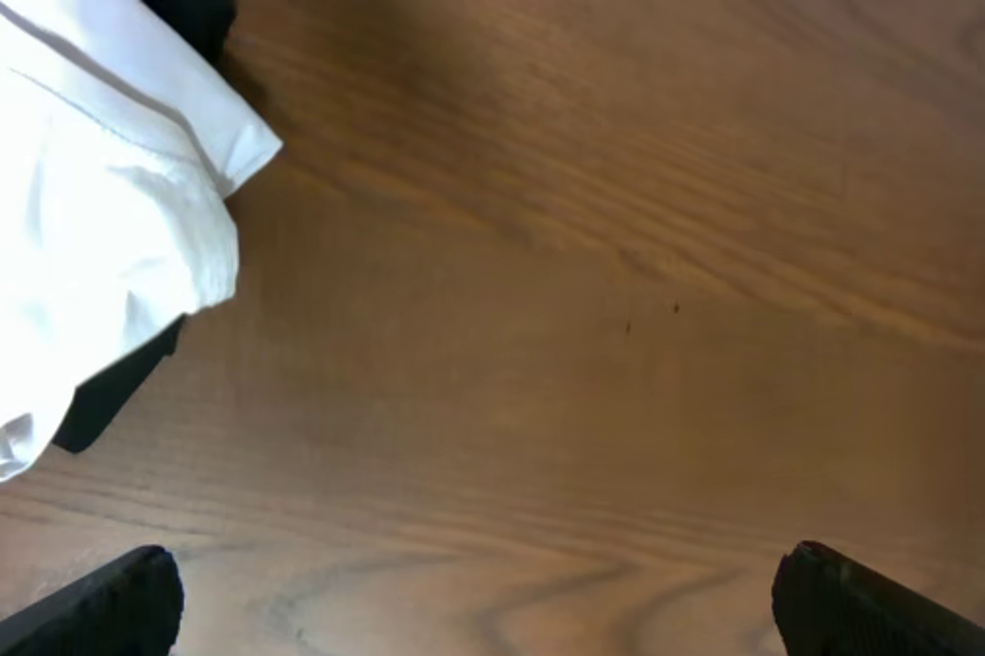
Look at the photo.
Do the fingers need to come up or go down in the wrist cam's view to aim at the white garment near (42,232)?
Up
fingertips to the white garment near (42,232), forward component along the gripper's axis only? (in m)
0.138 metres
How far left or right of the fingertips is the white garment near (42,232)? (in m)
Left 0.148 metres
